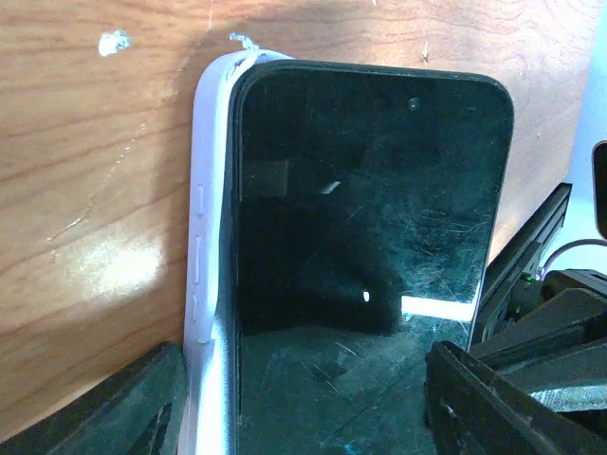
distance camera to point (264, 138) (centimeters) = 8.4
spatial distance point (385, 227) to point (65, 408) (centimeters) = 7.6
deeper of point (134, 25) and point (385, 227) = point (385, 227)
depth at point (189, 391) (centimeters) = 9.5
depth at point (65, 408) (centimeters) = 6.0
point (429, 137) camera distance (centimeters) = 9.3
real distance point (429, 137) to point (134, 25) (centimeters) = 7.0
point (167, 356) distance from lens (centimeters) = 8.5
